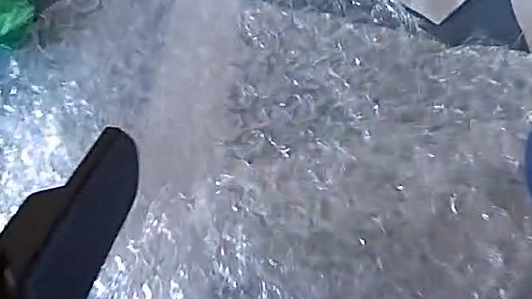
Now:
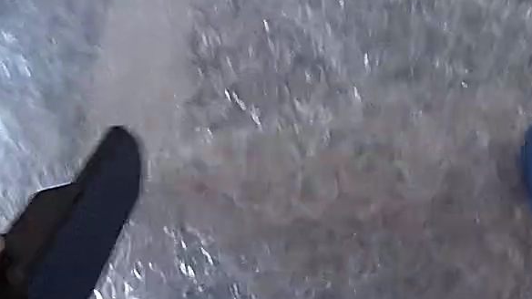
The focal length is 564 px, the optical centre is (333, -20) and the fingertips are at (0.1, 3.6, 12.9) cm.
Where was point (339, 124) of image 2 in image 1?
[352, 158]
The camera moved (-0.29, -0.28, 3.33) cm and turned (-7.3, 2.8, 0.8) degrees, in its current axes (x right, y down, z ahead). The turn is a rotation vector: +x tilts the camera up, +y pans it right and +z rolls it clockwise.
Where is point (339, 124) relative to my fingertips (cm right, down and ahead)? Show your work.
In image 1: (352, 158)
Lens distortion: too large to triangulate
Depth by eye ≈ 13.7 cm
Right of the camera = (x - centre x) × depth / focal length = (339 - 333) × 13.7 / 564 = 0.1 cm
Down from the camera = (y - centre y) × depth / focal length = (124 - (-20)) × 13.7 / 564 = 3.5 cm
Offset = (right, down, depth) - fingertips = (0.1, 3.5, 13.7) - (0.1, 3.6, 12.9) = (0.0, -0.1, 0.8) cm
Between the fingers? maybe
